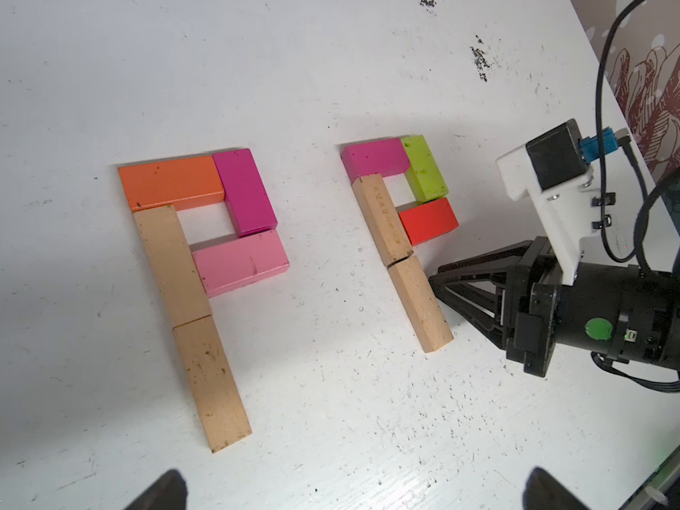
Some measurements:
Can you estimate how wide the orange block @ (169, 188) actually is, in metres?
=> 0.033
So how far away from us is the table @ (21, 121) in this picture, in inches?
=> 8.7
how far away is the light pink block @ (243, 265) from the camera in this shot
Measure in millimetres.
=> 239
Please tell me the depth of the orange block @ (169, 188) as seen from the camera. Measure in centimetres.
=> 23.3
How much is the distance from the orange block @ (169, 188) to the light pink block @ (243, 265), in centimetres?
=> 6.8
